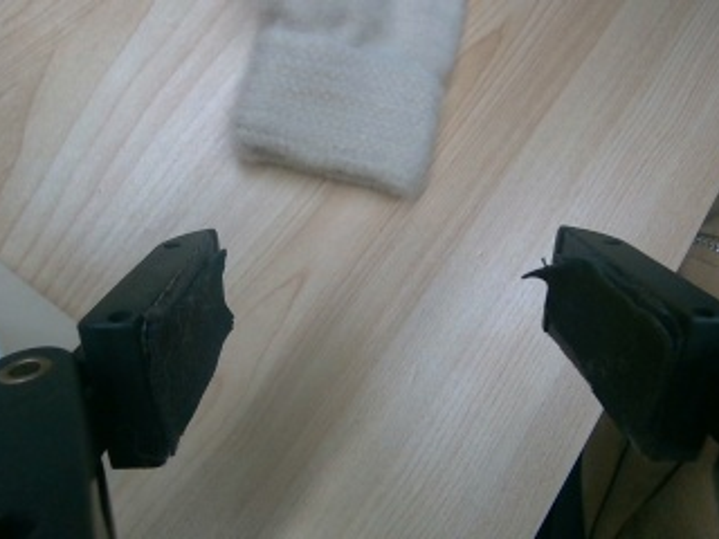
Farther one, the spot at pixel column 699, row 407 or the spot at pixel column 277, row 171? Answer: The spot at pixel column 277, row 171
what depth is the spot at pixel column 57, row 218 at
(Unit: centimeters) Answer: 17.5 centimeters
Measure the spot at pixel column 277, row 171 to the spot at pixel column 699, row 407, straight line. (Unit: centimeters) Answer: 15.5 centimeters
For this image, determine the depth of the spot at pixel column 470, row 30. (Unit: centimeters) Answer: 21.6 centimeters
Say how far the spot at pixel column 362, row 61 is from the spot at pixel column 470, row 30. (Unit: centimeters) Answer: 6.1 centimeters
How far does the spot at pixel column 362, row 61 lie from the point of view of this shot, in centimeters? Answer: 18.8 centimeters
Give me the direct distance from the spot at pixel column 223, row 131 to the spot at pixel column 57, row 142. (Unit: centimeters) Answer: 6.2 centimeters
